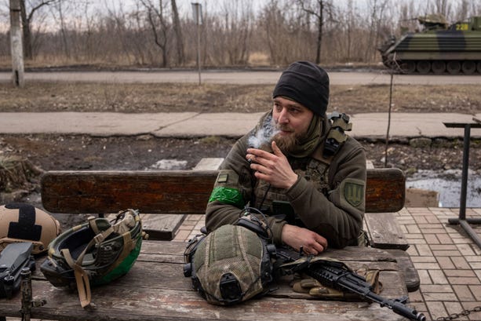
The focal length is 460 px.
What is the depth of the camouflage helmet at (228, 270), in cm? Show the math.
Opposite edges: (184, 265), (272, 265)
Real span ≈ 29.8 cm
Span in the image = 272 - 184 = 88 px
Depth = focal length * real span / span in the image = 460 * 29.8 / 88 = 155.8 cm
